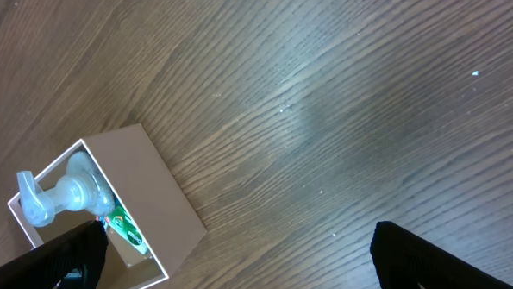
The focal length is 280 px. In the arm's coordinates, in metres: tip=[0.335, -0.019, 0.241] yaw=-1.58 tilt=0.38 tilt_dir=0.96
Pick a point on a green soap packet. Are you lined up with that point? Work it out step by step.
Green soap packet: pixel (117, 219)
Spot straight below the gripper: (303, 121)
Offset right in the picture ≈ -0.265 m
Offset up in the picture ≈ -0.163 m
Picture right, in the arm's axes = (cos(yaw), sin(yaw)) = (cos(-1.58), sin(-1.58)) = (-0.009, -1.000)
Picture up, in the arm's axes = (-sin(yaw), cos(yaw)) = (1.000, -0.009)
Move = offset right × picture right + offset up × picture up = -0.265 × (-0.009, -1.000) + (-0.163) × (1.000, -0.009) = (-0.161, 0.266) m
Goal = tip + move = (0.335, -0.019) + (-0.161, 0.266) = (0.174, 0.247) m
Distance to move = √((-0.161)² + 0.266²) = 0.311 m
Lined up (within 0.02 m)? 0.311 ≥ 0.02, so no
